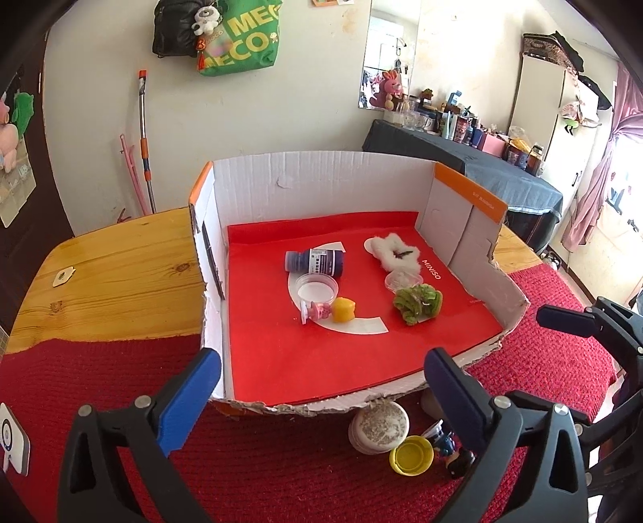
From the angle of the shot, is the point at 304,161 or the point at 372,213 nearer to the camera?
the point at 304,161

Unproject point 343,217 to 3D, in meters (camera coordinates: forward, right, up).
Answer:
(0.303, 0.027, 0.078)

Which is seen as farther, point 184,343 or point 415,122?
point 415,122

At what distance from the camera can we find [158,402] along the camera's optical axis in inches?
2.41

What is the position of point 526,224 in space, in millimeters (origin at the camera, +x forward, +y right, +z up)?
(1235, 1412, 378)

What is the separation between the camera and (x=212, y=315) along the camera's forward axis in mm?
172

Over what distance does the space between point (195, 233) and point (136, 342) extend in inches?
5.24

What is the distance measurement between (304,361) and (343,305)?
5.7 cm

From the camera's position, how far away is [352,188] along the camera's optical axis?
28.4 centimetres

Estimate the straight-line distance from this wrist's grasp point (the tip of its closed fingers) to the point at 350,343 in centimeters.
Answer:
7.4

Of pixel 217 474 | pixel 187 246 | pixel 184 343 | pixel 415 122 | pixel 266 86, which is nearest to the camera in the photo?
pixel 217 474

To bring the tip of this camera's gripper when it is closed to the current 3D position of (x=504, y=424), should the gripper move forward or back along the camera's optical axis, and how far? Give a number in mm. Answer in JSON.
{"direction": "back", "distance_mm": 80}

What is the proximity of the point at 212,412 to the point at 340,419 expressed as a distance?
0.09 meters

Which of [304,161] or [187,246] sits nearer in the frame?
[304,161]

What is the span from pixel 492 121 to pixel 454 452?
6.400 ft

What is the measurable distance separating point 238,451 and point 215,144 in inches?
48.86

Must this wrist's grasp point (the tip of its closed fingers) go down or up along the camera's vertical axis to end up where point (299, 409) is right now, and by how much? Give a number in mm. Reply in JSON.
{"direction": "down", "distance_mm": 37}

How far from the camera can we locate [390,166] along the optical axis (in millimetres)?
275

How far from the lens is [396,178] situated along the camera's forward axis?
286mm

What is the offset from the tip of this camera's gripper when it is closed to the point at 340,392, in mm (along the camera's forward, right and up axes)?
(31, 13, -46)

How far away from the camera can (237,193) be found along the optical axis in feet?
0.81

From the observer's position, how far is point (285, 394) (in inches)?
6.25

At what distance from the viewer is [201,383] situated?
3.31 inches

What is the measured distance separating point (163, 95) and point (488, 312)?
4.425ft

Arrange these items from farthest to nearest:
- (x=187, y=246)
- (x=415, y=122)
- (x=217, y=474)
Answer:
(x=415, y=122) > (x=187, y=246) > (x=217, y=474)

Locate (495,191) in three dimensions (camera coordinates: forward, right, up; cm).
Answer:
(78.2, 71.0, 35.8)

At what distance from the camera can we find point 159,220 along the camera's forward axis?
341mm
